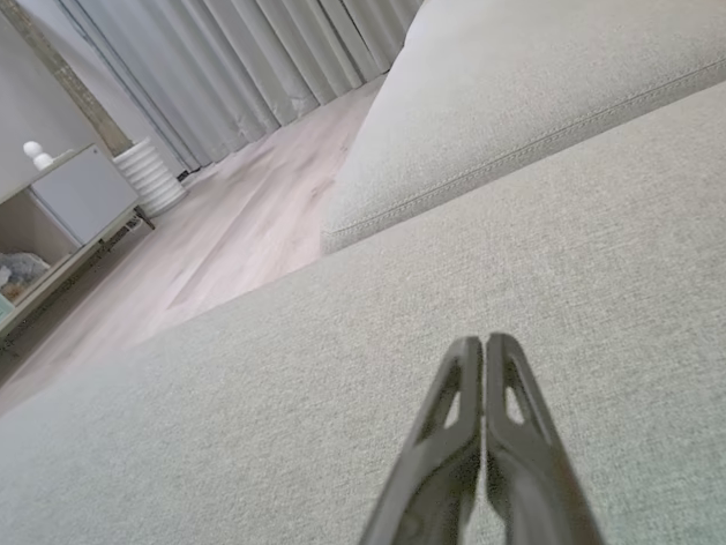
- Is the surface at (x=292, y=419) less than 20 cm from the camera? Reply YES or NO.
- NO.
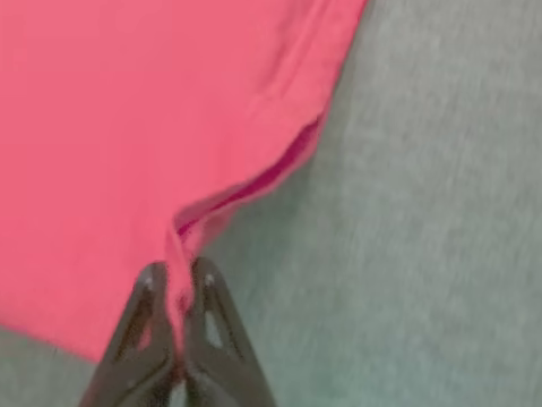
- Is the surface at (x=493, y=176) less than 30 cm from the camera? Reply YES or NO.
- YES.
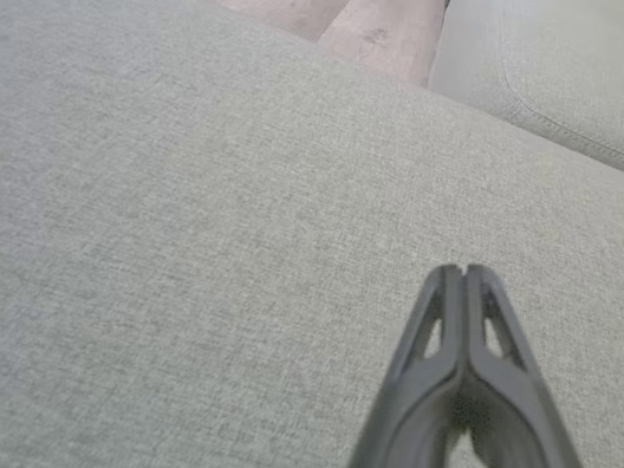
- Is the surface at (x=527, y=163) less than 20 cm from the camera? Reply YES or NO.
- NO.
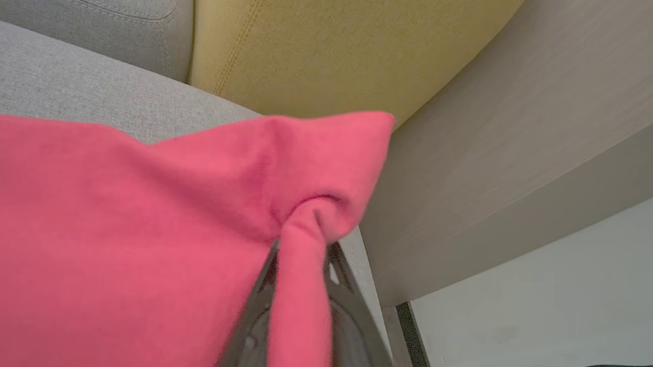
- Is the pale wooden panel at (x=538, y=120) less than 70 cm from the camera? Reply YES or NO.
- YES.
